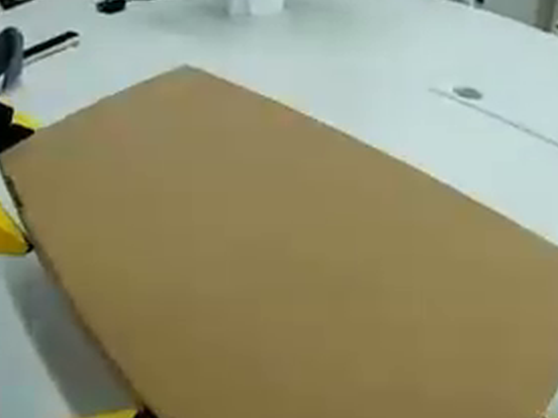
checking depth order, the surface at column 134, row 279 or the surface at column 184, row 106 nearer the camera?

surface at column 134, row 279

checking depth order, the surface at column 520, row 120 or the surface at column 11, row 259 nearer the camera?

surface at column 11, row 259

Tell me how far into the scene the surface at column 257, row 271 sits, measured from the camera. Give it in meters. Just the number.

0.142

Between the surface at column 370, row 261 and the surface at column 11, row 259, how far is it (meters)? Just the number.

0.278

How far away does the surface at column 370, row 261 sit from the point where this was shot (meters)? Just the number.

0.142

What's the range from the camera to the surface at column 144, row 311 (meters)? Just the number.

0.130

